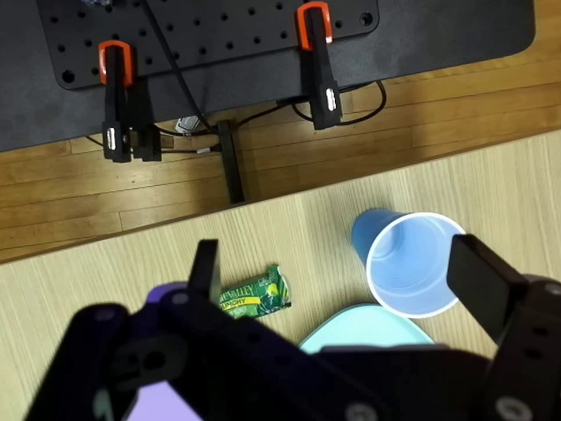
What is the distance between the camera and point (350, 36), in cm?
~41.0cm
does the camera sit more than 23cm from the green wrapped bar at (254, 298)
Yep
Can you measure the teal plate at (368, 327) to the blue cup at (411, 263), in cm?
~10.2cm
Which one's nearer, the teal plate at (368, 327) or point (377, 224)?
Point (377, 224)
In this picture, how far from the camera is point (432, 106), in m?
~1.234m
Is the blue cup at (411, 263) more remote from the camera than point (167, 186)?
Nope
